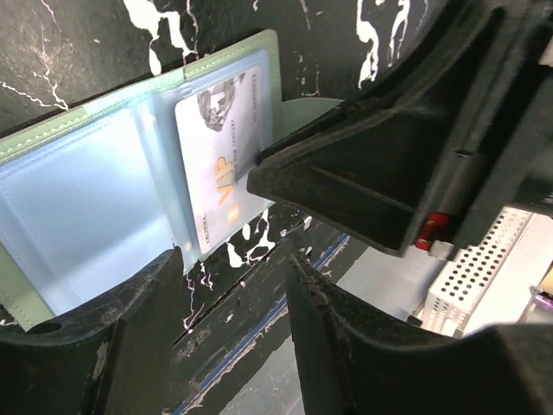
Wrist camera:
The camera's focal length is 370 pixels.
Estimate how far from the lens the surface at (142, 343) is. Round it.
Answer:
Estimated at 3 inches.
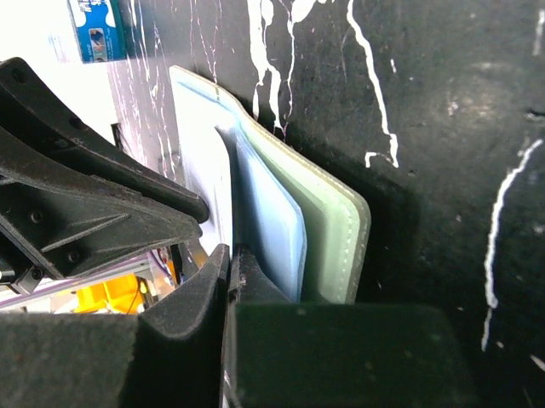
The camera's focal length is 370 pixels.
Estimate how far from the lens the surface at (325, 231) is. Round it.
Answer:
Estimated at 4 inches.
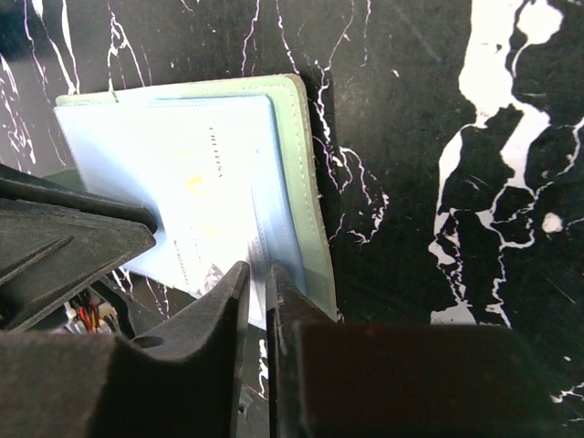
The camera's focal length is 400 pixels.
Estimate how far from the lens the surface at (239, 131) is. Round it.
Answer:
Estimated at 5 inches.
